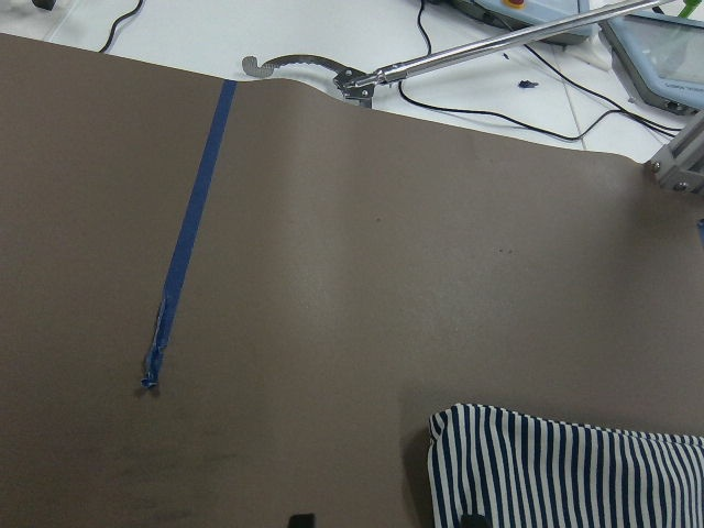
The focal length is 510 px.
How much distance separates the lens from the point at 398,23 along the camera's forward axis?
70.4 cm

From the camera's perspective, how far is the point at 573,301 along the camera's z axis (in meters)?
0.352

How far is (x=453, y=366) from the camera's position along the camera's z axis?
11.98 inches

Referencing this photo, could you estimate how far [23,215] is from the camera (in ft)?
0.978

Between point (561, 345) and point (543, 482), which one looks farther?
point (561, 345)

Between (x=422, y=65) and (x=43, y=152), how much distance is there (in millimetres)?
421

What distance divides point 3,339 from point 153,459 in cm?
9.9

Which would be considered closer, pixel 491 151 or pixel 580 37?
pixel 491 151

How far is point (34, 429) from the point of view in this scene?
0.779 feet

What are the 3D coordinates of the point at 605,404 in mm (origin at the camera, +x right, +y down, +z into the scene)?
(155, 84, 313)

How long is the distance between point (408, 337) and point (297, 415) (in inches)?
3.25

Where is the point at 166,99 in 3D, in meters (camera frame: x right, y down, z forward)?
(-0.136, -0.123, 0.374)

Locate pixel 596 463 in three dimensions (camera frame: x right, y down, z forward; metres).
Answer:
(0.135, 0.109, 0.282)

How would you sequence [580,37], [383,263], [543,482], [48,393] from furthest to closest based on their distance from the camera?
[580,37] > [383,263] > [543,482] > [48,393]

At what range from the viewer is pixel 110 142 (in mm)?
341

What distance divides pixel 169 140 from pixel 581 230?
0.309m

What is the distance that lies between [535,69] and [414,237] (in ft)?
1.596

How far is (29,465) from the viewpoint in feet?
0.751

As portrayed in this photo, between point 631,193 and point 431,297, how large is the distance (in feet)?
0.739

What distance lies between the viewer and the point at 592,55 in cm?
75.8

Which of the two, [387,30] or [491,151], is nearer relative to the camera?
[491,151]

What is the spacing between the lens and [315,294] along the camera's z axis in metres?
0.311

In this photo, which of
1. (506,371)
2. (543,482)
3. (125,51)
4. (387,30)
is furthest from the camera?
(387,30)
